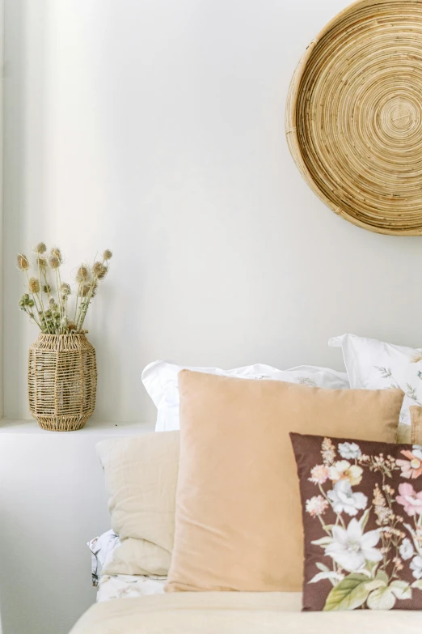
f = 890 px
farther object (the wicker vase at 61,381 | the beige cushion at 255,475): the wicker vase
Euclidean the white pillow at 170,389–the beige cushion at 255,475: 45cm
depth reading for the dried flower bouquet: 243cm
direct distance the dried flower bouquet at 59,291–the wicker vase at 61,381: 26cm
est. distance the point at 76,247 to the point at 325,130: 76cm
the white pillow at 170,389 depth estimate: 227cm
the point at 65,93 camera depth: 247cm
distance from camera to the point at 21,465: 232cm
